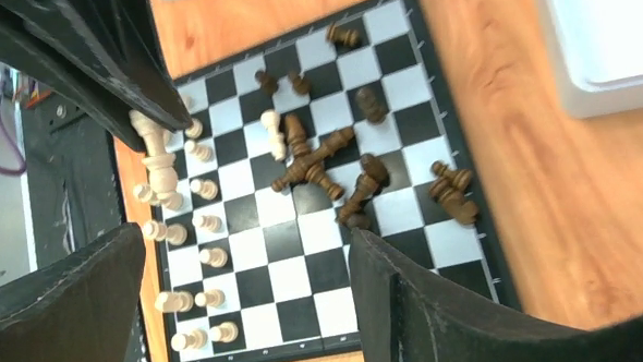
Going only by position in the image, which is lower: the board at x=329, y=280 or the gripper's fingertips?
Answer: the board at x=329, y=280
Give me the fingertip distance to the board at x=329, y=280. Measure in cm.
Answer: about 23.3 centimeters
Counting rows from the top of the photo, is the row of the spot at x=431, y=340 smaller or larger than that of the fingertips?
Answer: larger
